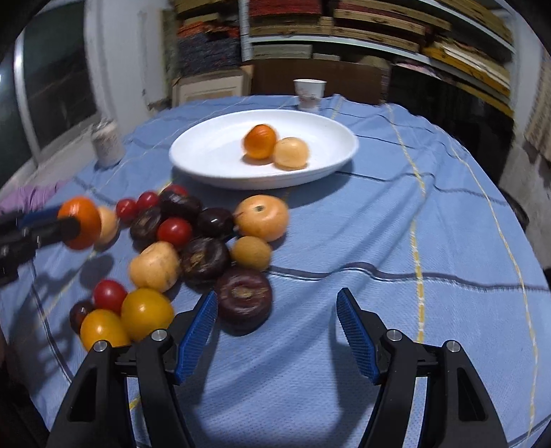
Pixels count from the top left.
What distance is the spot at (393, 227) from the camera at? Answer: It's roughly 7.2 in from the lens.
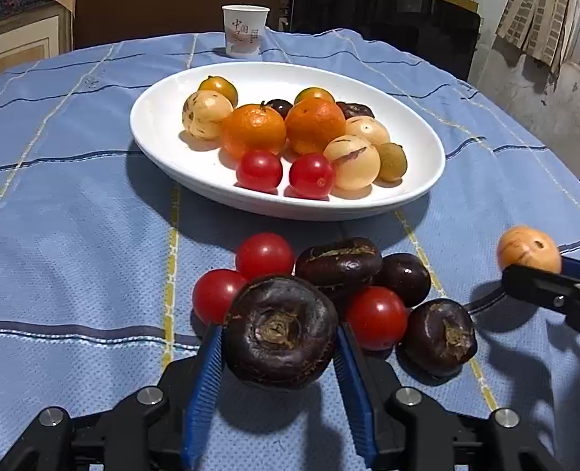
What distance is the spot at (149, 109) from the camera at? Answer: It's roughly 9.6 in from the lens.
